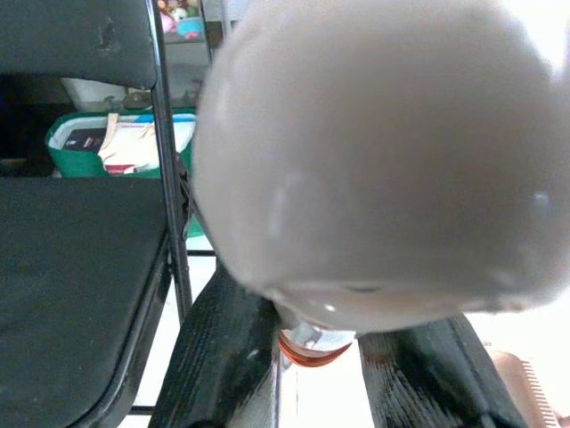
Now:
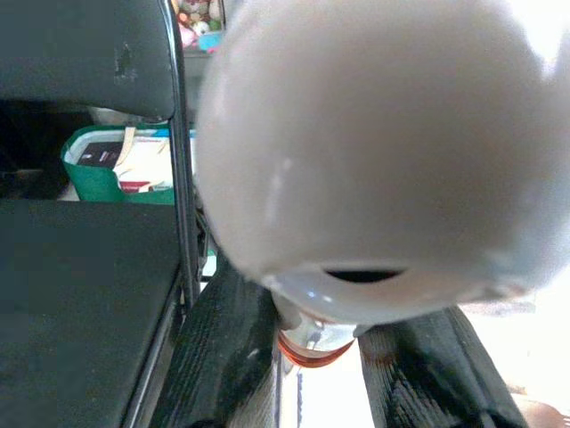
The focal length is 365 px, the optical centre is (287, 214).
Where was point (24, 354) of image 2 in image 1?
[24, 309]
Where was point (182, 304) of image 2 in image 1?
[169, 264]
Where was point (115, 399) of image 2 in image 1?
[110, 343]
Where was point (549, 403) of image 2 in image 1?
[512, 353]
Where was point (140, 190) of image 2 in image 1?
[125, 172]
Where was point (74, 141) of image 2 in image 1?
[58, 127]
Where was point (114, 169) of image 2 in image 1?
[99, 153]
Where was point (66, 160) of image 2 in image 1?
[51, 145]
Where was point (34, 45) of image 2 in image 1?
[21, 21]
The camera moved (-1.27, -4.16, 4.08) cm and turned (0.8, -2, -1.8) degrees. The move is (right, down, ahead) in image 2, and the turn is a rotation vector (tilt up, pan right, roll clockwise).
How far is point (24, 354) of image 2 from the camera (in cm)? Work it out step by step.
Same point in image 1: (24, 309)
Lens distortion: small
Corrected for the turn = (24, 309) rotated by (-0.8, 2, 1.8) degrees = (39, 304)
Disparity in y = 304 - 354 = -50 px
Pixels from centre = 304 - 214 = 90 px
Depth = (focal length · move down - pixels from centre · move ahead) / disparity = (365 · (-4.16) - 90 · 4.08) / (-50) = (-1518.4 - 367.2) / (-50) = -1885.6 / (-50) = 37.7 cm
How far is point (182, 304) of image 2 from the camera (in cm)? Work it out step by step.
Same point in image 1: (169, 264)
Lens distortion: small
Corrected for the turn = (169, 264) rotated by (-0.8, 2, 1.8) degrees = (181, 265)
Disparity in y = 265 - 304 = -39 px
Pixels from centre = 265 - 214 = 51 px
Depth = (focal length · move down - pixels from centre · move ahead) / disparity = (365 · (-4.16) - 51 · 4.08) / (-39) = (-1518.4 - 208.08) / (-39) = -1726.48 / (-39) = 44.3 cm
